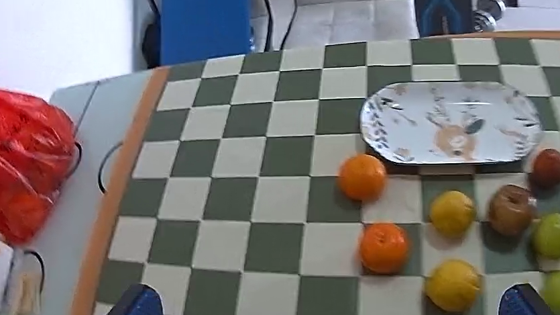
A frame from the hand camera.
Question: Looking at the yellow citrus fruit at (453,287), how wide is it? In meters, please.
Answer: 0.060

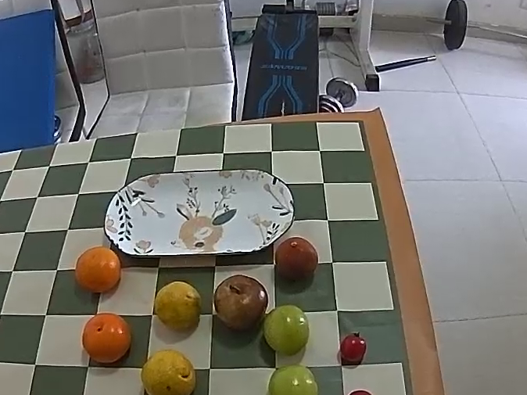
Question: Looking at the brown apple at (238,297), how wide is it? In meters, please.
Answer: 0.062

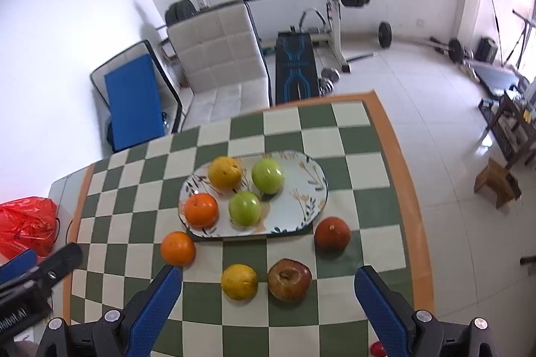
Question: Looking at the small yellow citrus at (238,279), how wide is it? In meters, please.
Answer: 0.054

